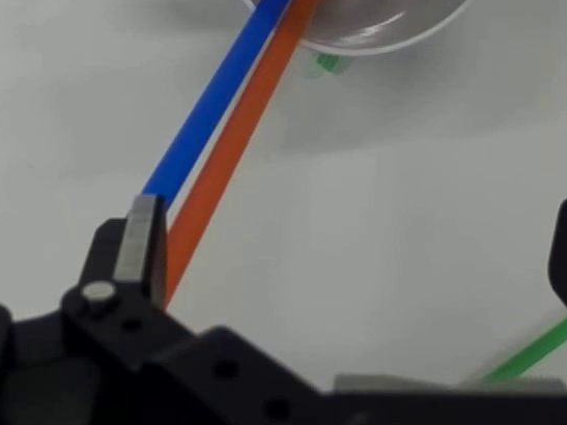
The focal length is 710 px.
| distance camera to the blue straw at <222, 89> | 0.212 meters |
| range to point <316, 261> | 0.356 meters |
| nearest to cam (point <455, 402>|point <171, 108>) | point <455, 402> |
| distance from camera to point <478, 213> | 0.353 meters |
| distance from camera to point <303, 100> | 0.326 meters |
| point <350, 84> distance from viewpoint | 0.325 meters |
